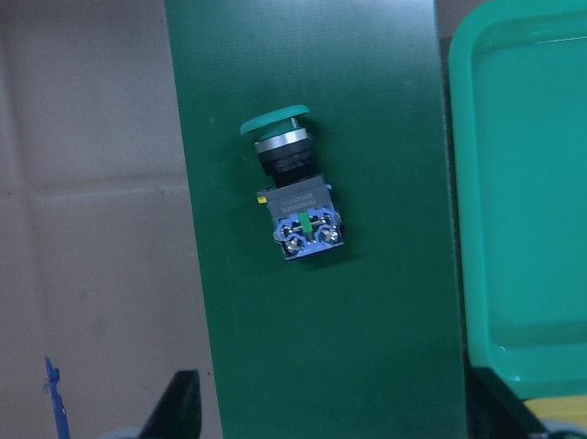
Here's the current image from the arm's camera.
> Camera-to-spot at pixel 230,15 range?
A) 0.15 meters
B) 0.24 meters
B
> nearer the camera? the spot at pixel 192,9 or the spot at pixel 51,386
A) the spot at pixel 192,9
B) the spot at pixel 51,386
A
> In this image, which is closer: the spot at pixel 177,128 or the spot at pixel 286,255?
A) the spot at pixel 177,128
B) the spot at pixel 286,255
B
> I want to know how far the spot at pixel 163,86 is from the camera.
A) 0.32 meters
B) 0.17 meters
A
